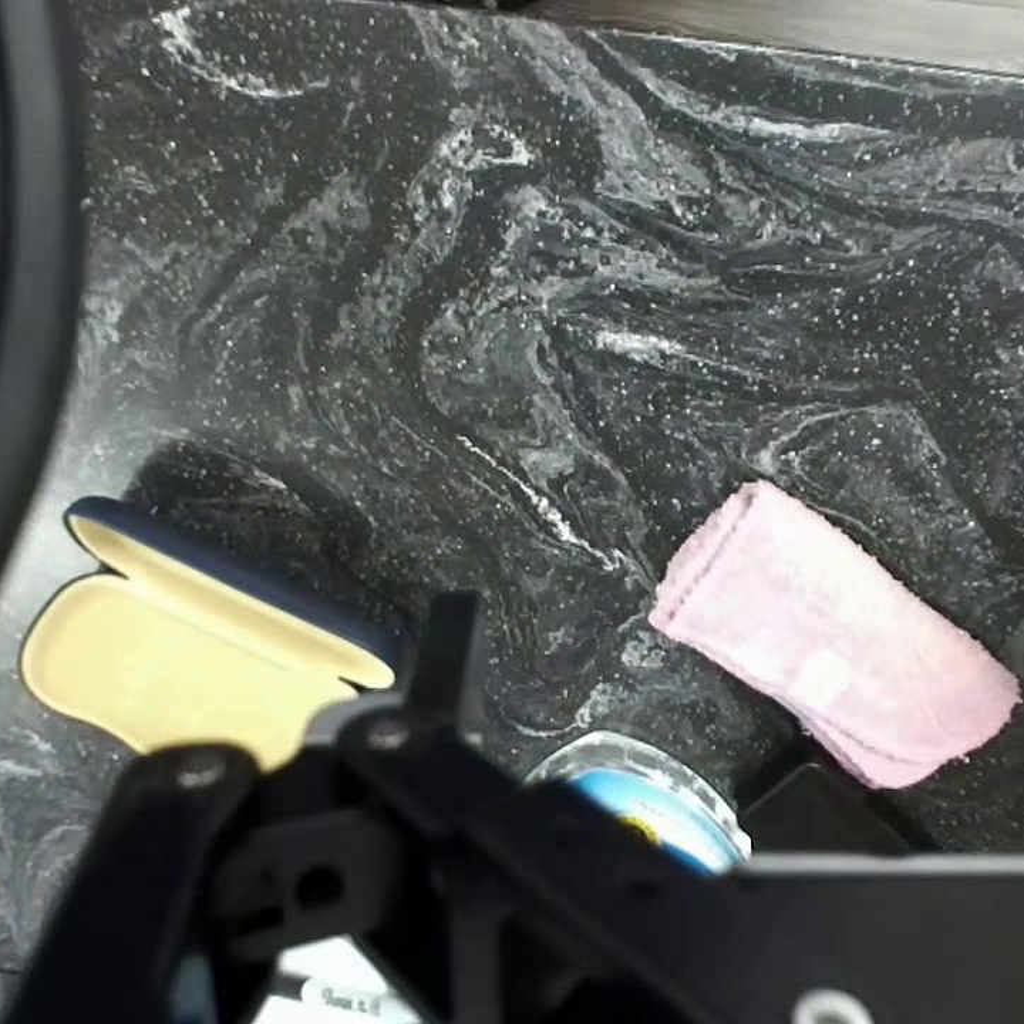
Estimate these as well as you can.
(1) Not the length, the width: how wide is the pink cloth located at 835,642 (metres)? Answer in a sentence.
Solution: A gripper closing on the pink cloth located at 835,642 needs an opening of about 0.074 metres.
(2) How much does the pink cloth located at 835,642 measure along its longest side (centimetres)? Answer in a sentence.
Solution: The estimated length of the pink cloth located at 835,642 is 15.2 centimetres.
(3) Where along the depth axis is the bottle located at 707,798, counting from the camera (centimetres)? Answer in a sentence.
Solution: Looking through the camera, the bottle located at 707,798 is about 47.5 centimetres away.
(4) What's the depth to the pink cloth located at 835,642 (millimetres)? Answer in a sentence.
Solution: Seen from the camera, the pink cloth located at 835,642 lies at a depth of 437 millimetres.
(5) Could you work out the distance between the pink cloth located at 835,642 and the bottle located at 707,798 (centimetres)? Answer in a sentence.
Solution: The distance from the pink cloth located at 835,642 to the bottle located at 707,798 is 9.8 centimetres.
